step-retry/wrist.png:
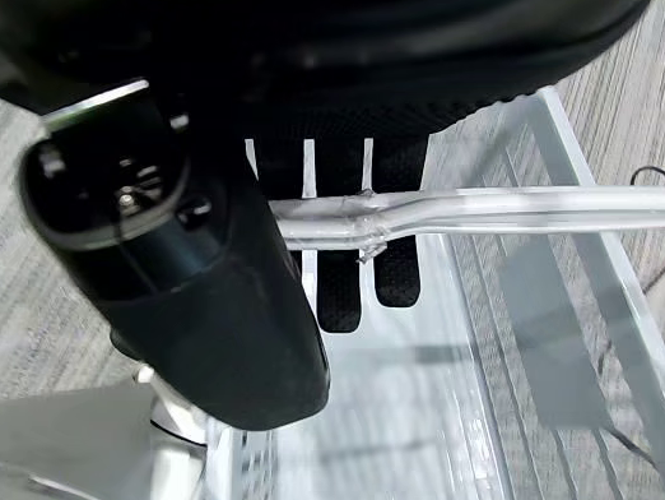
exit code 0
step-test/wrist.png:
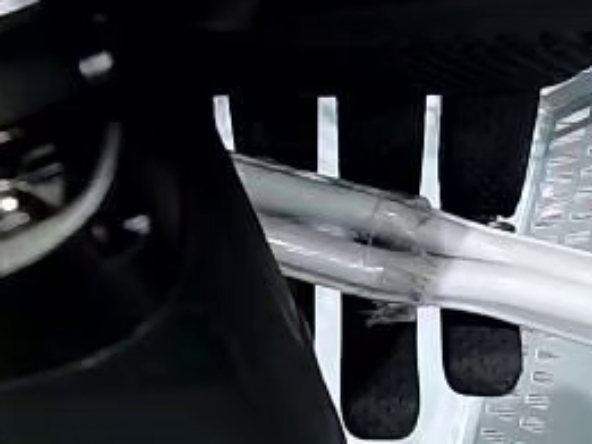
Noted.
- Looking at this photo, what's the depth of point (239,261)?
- roughly 6.7 cm
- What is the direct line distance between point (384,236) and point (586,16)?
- roughly 5.0 cm
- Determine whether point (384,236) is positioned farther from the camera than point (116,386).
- yes
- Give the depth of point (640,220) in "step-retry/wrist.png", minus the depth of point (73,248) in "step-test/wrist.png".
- 7.8 cm
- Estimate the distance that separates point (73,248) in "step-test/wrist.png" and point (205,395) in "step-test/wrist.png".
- roughly 2.0 cm
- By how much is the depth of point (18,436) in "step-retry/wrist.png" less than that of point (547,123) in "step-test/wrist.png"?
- 30.4 cm
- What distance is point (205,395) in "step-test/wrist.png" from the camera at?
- roughly 6.5 cm
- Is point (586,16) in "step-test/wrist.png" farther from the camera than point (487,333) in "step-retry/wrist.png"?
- no
